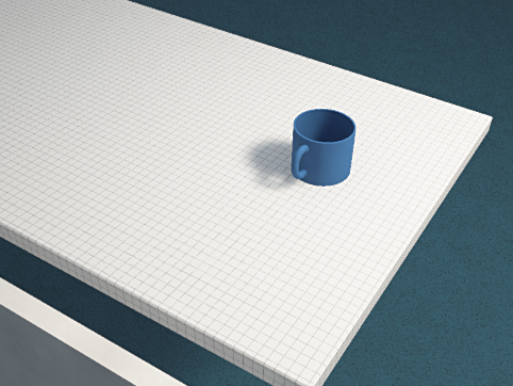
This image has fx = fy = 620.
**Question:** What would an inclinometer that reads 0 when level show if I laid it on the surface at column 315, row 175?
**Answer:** about 90 degrees

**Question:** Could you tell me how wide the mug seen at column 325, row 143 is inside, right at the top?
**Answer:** about 80 millimetres

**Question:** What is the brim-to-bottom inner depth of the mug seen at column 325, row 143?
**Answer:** about 68 millimetres

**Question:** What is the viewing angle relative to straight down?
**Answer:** about 51 degrees

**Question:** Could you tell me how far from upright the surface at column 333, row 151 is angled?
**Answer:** about 0 degrees

